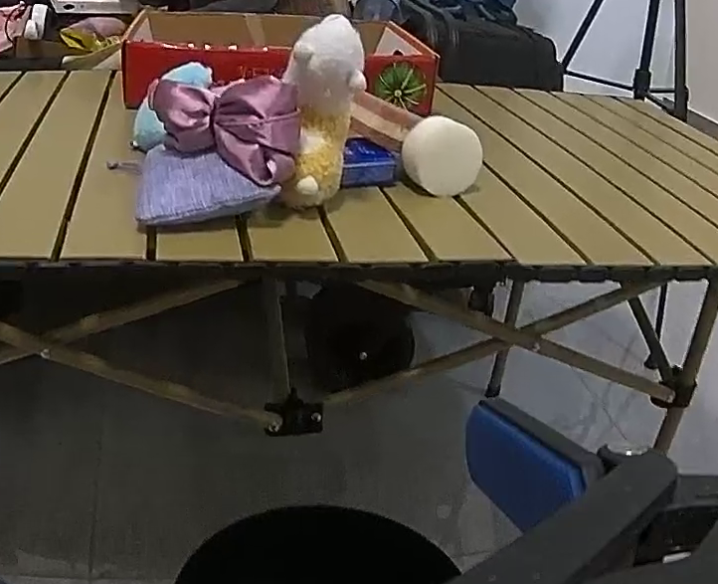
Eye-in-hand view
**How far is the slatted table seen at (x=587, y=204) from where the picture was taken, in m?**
0.619 m

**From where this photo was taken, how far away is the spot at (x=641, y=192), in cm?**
66.8 cm

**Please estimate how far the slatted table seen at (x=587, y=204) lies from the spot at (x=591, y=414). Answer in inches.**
26.2 in

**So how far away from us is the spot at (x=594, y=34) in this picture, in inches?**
64.4 in

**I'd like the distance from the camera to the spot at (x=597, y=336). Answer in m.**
1.412 m

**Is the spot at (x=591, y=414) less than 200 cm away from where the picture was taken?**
yes

